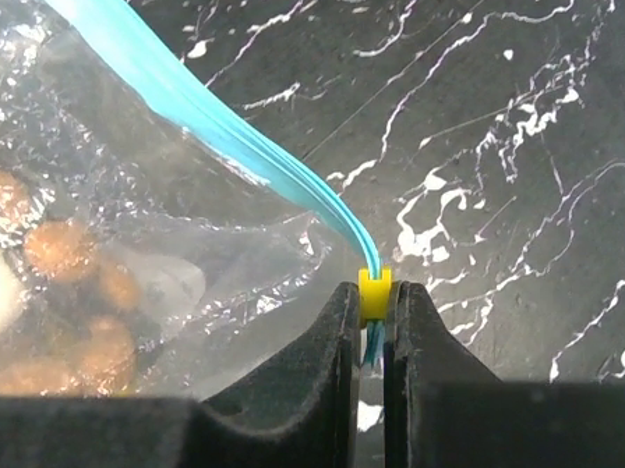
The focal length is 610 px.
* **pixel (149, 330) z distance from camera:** 272 mm
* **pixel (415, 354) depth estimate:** 93 mm
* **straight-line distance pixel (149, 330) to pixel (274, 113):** 110 mm
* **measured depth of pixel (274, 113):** 283 mm
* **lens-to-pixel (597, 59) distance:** 279 mm
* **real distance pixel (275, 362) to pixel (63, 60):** 225 mm
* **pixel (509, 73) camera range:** 280 mm
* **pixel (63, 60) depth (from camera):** 274 mm
